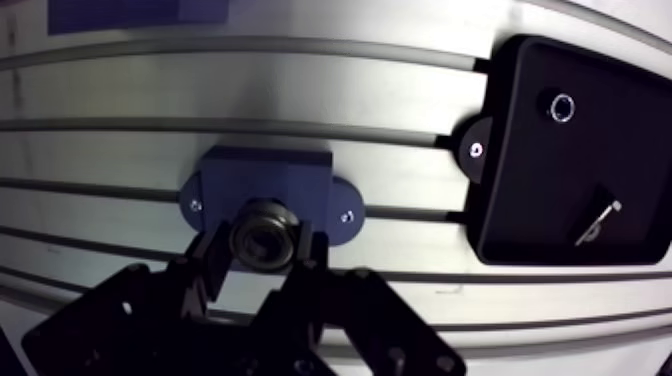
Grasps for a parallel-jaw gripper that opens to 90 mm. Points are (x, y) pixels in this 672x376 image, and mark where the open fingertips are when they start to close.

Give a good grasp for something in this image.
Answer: [[541, 135], [563, 71]]

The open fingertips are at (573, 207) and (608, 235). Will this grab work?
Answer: Yes

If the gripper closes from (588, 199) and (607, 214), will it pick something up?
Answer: Yes

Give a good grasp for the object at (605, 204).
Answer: [[580, 210], [603, 226]]

